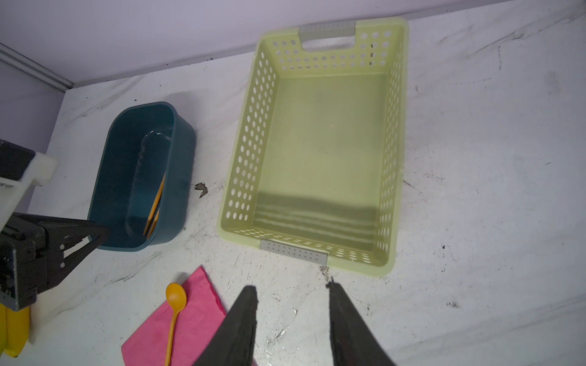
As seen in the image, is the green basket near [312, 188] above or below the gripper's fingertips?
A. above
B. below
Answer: A.
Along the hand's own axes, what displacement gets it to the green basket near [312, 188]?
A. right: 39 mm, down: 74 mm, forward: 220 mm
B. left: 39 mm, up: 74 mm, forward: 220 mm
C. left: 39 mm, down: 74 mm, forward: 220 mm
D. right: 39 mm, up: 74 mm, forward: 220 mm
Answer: A.
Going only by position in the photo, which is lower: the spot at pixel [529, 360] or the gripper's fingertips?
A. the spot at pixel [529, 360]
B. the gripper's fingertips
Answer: A.
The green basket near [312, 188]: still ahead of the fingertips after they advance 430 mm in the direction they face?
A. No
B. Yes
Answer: A.
